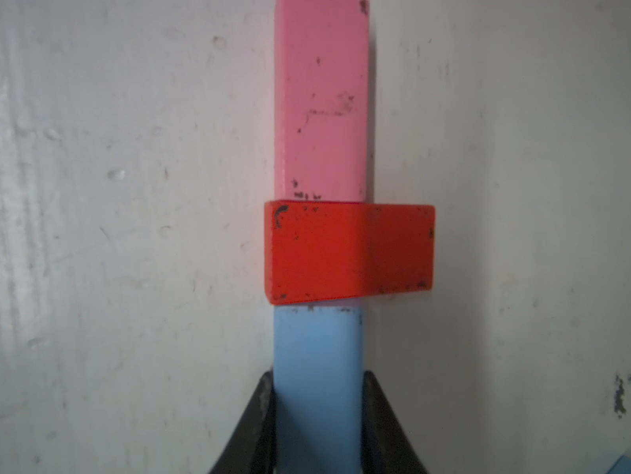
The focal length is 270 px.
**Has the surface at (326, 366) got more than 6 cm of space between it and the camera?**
yes

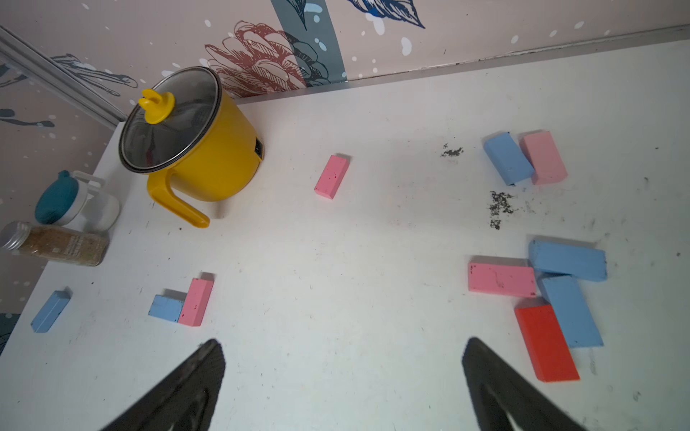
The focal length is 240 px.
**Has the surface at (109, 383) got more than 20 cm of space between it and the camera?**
yes

